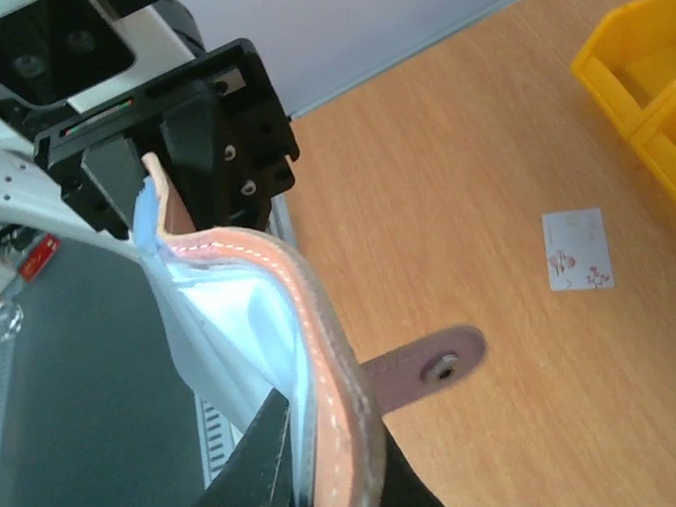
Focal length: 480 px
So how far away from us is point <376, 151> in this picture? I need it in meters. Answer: Roughly 0.633 metres.
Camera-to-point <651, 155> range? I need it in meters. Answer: Roughly 0.458 metres.
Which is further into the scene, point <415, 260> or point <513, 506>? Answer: Point <415, 260>.
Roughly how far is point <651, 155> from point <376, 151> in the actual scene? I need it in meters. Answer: Roughly 0.302 metres.
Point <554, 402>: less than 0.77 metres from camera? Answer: Yes.
